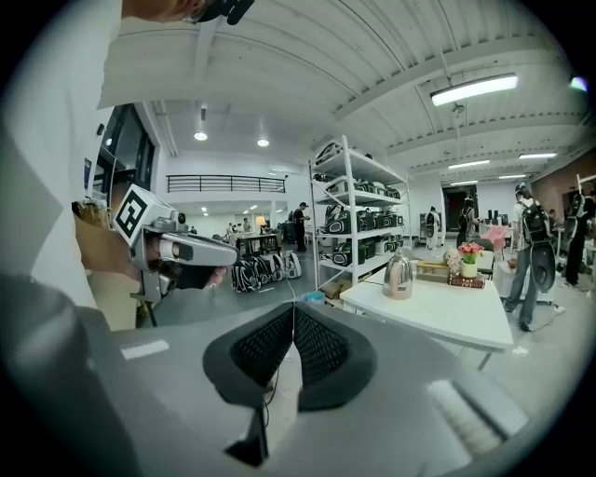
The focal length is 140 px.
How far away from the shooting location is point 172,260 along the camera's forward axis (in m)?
0.156

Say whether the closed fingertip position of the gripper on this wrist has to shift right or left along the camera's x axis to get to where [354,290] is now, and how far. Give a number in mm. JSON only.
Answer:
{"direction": "right", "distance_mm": 355}

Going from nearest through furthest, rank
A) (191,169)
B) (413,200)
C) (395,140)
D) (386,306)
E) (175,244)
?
(175,244) < (386,306) < (395,140) < (413,200) < (191,169)

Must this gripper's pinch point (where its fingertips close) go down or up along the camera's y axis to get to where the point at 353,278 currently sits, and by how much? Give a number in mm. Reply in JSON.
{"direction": "down", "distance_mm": 368}

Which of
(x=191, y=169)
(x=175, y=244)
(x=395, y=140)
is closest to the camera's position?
(x=175, y=244)

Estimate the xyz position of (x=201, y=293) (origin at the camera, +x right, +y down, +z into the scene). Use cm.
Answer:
(-145.8, 91.1, 187.9)

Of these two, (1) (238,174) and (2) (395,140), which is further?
(1) (238,174)

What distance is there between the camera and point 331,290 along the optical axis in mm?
1644

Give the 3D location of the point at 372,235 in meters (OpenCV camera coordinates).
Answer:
(0.829, 0.005, 1.405)

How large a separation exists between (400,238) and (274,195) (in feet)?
20.821

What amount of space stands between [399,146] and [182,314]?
5094 mm

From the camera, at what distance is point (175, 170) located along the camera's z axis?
5063mm

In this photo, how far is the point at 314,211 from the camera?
1.741 metres

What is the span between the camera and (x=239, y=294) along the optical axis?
180.1 cm

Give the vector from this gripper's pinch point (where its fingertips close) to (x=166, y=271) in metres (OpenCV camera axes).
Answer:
(-0.190, 0.003, 0.061)

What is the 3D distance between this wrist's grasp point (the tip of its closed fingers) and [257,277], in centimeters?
202.9

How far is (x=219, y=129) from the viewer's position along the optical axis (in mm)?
4092

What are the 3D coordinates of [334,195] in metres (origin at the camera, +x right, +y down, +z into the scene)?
(0.425, -0.423, 1.444)

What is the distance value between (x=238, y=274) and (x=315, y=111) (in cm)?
274.9

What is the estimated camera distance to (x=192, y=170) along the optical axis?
17.722ft

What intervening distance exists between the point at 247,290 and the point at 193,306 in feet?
2.540

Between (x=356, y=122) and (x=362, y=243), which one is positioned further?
(x=356, y=122)

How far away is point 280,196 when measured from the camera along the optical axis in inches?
294.03

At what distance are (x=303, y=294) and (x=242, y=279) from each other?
2.802 feet

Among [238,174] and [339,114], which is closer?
[339,114]

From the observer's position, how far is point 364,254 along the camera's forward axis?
1531 millimetres

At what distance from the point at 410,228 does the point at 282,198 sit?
626.9 cm
